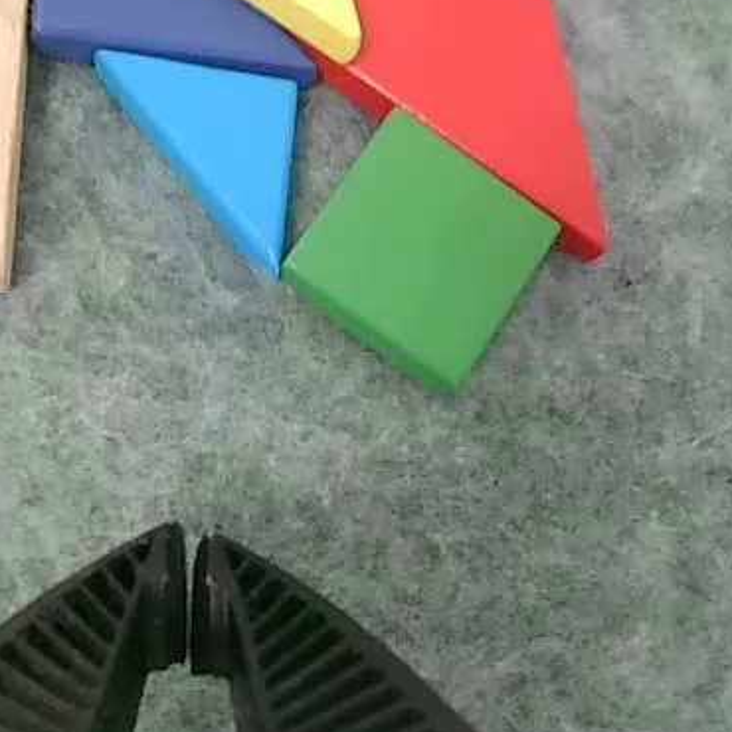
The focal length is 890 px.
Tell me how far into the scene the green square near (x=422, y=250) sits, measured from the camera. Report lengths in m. It's 0.144 meters away.
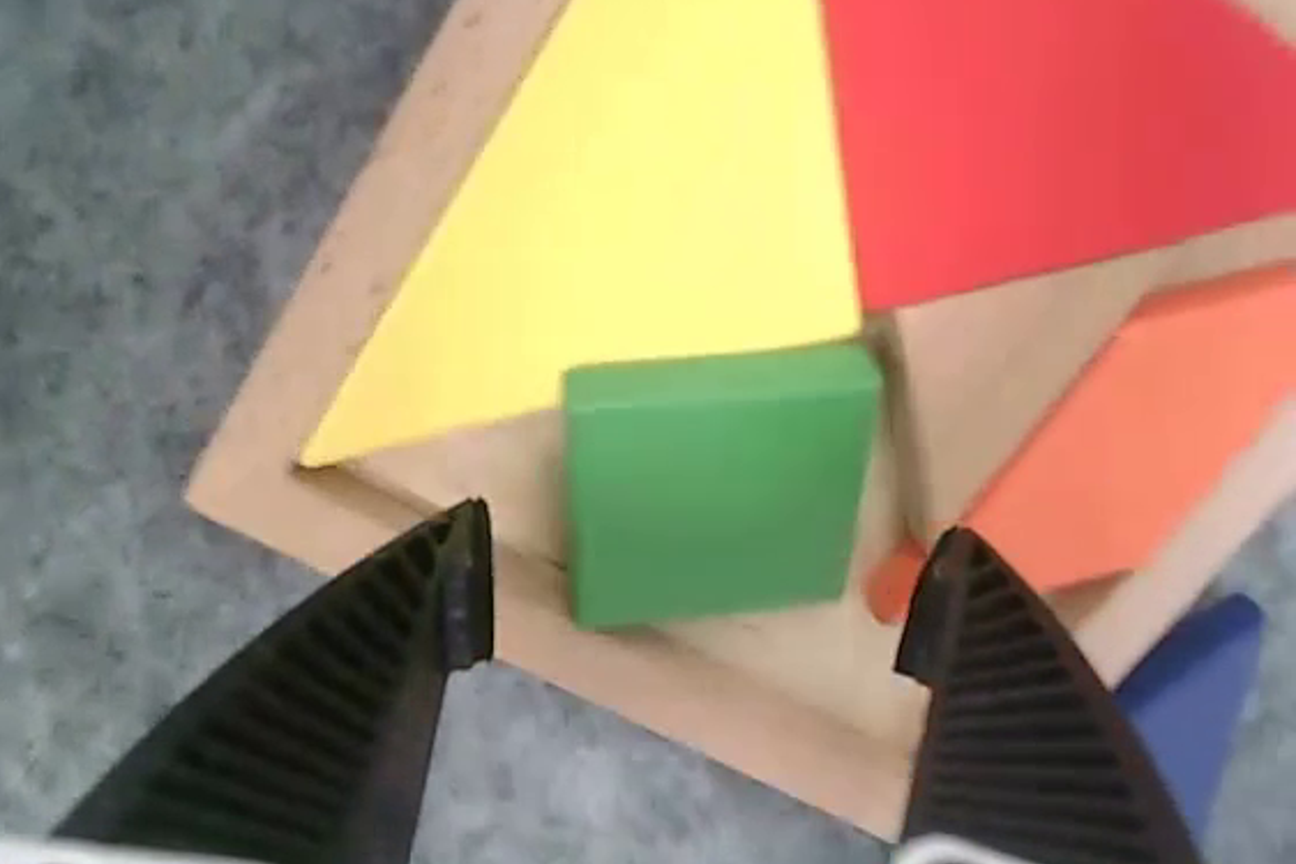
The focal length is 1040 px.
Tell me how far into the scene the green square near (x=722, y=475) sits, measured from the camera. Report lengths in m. It's 0.122 meters away.
